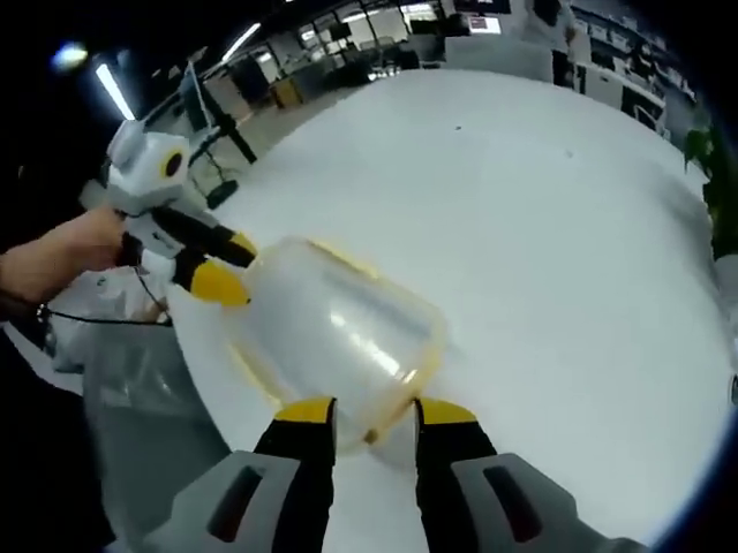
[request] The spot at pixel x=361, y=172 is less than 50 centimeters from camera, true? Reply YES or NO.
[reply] YES
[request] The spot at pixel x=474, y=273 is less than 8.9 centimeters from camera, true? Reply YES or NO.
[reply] NO
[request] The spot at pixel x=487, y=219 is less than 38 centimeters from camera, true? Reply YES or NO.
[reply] YES
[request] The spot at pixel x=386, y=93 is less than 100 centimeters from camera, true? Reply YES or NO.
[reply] YES
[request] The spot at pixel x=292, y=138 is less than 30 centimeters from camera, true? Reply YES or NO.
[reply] NO
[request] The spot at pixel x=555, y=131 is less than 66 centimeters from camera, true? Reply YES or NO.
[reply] YES
